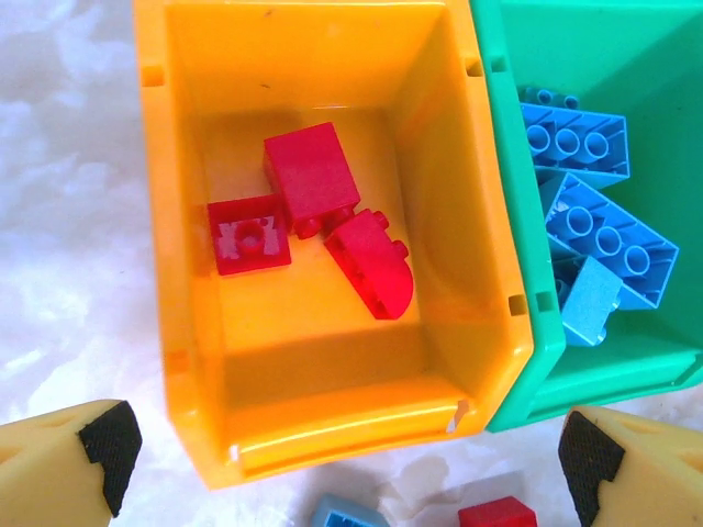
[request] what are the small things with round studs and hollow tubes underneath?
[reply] toy building bricks
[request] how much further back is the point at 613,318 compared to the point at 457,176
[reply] 7.6 cm
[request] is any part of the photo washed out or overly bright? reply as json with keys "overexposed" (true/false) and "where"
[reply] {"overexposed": true, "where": "the pale surface on the left side"}
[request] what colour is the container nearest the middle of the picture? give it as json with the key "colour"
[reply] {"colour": "orange"}
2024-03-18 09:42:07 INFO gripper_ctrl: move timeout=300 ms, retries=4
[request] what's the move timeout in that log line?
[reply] the move timeout is 300 ms.
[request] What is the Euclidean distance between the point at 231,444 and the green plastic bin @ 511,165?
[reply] 14.4 cm
